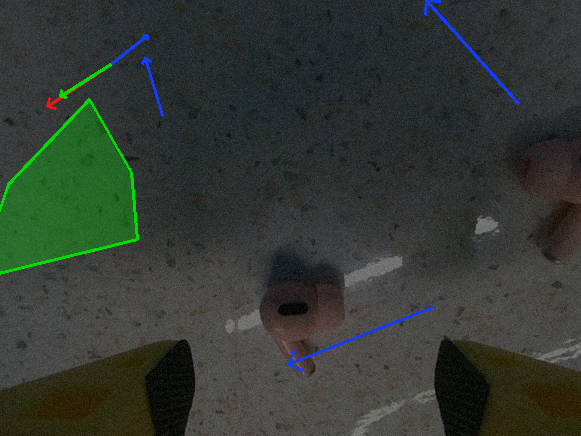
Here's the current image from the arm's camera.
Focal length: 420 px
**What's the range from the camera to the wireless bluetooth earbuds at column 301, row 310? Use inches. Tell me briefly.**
Its depth is about 4.1 inches.

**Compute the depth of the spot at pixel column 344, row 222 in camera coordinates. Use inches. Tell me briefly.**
That's 4.2 inches.

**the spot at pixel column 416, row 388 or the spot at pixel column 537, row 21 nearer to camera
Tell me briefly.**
Should be the spot at pixel column 537, row 21.

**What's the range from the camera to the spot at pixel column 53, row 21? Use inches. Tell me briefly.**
It's roughly 3.8 inches from the lens.

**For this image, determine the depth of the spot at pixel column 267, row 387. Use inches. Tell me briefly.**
5.2 inches or so.

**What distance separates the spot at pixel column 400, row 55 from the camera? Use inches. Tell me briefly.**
Roughly 3.6 inches from the viewpoint.

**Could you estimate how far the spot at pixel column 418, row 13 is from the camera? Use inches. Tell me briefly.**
I'd estimate 3.4 inches.

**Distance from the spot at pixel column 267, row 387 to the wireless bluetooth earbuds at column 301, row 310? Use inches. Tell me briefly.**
It comes to 1.6 inches.

